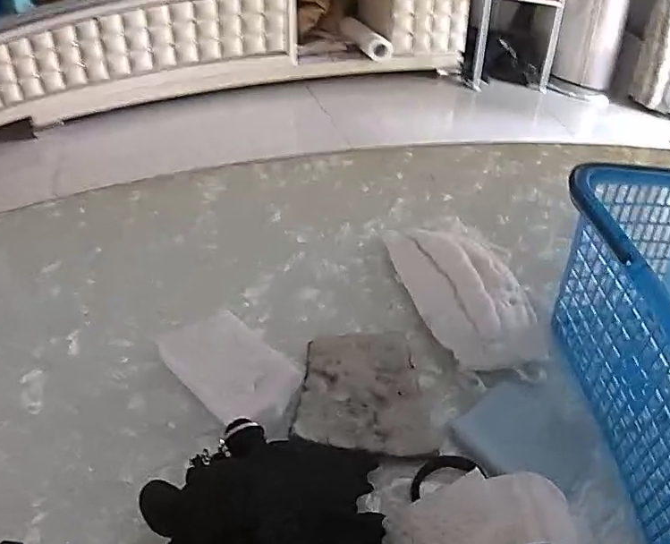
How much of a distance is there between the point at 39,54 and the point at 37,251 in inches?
45.02

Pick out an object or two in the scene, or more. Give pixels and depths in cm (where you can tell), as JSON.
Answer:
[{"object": "folded white cloth", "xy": [230, 363], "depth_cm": 34.5}, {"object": "black ring-shaped band", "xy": [449, 471]}, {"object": "puffy white pillow", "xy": [467, 296], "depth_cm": 37.8}]

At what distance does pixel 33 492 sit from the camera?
26.9cm

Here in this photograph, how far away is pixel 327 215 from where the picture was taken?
0.473 metres

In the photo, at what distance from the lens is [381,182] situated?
51.5 centimetres

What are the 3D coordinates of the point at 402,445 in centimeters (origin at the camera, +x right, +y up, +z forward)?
(4.1, -9.9, 30.8)

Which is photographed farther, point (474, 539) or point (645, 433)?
point (645, 433)

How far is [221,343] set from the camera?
0.358 meters

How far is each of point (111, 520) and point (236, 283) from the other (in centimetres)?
19.7

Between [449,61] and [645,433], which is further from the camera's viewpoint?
[449,61]

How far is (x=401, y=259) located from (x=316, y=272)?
6.6cm

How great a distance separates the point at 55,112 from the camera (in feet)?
4.526

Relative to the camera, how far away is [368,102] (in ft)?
5.131

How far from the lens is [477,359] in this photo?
0.351 metres

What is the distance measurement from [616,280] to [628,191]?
87 mm

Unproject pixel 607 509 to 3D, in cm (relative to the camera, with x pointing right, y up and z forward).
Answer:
(17.3, -13.4, 28.4)

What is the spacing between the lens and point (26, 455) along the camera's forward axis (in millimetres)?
286

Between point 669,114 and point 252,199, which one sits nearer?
point 252,199
